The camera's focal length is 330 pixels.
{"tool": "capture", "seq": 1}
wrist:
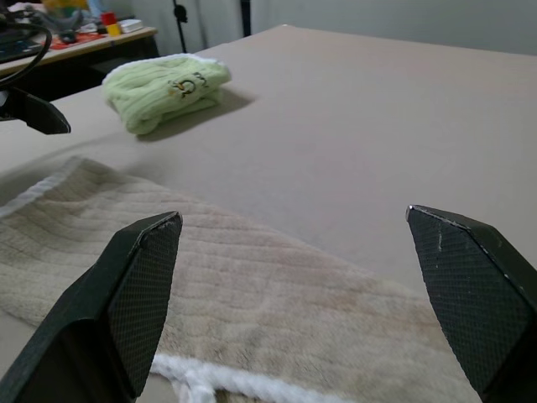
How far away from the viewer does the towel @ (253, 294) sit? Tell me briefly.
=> 8.4 inches or so.
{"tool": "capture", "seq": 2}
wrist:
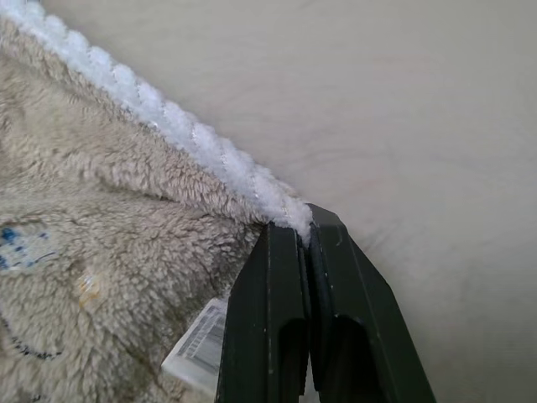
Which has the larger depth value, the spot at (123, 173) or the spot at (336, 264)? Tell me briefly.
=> That's the spot at (123, 173).
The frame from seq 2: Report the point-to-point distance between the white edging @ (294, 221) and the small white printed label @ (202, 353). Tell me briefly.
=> Estimated: 1.5 inches.
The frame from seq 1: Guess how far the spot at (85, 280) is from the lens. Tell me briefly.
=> The spot at (85, 280) sits about 2.5 inches away.
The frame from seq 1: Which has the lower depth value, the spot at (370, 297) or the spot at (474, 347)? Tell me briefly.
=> The spot at (474, 347) is closer.
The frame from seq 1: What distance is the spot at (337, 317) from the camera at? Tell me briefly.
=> Roughly 7.7 inches from the viewpoint.
